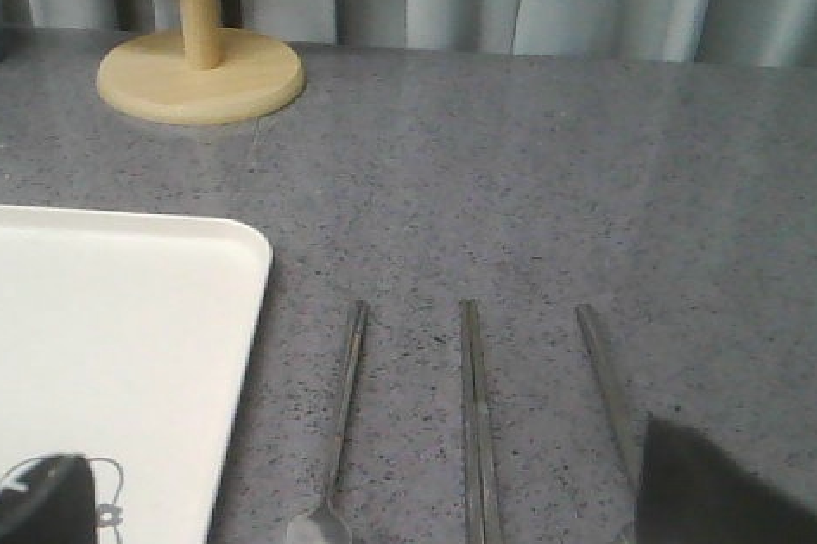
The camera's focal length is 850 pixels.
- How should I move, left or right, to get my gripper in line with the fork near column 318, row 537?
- left
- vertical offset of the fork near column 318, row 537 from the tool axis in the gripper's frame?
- down by 12.7 cm
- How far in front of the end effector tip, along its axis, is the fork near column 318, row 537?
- about 15.9 cm
